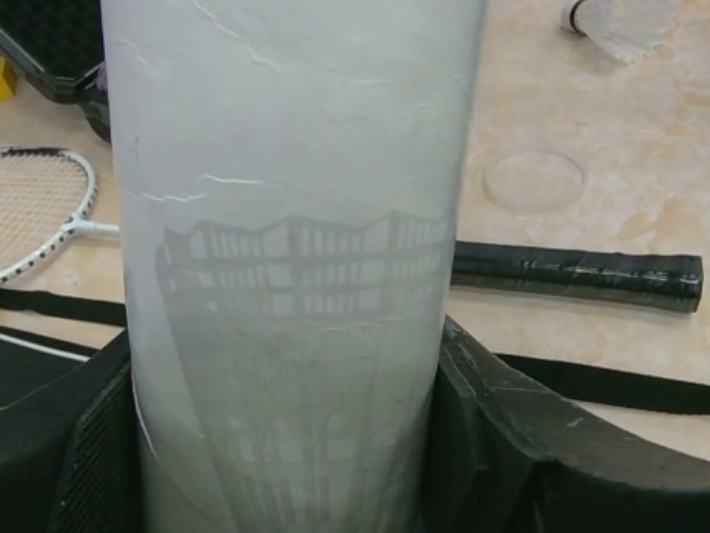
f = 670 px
**Question:** Estimate the camera's range to the spot at pixel (550, 335).
A) 37.5 centimeters
B) 54.9 centimeters
**Answer:** A

**Question:** What's the range from the camera to the spot at pixel (669, 111)?
A) 48.1 centimeters
B) 95.4 centimeters
**Answer:** A

**Question:** What's the depth to the spot at pixel (216, 293)?
A) 15.3 centimeters
B) 27.4 centimeters
C) 8.6 centimeters
**Answer:** C

**Question:** Give me the depth of the spot at pixel (348, 20).
A) 14.9 centimeters
B) 7.4 centimeters
**Answer:** B

**Question:** From this vantage point, how far off is the spot at pixel (293, 13)?
A) 1.7 centimeters
B) 7.3 centimeters
C) 0.8 centimeters
D) 3.5 centimeters
**Answer:** B

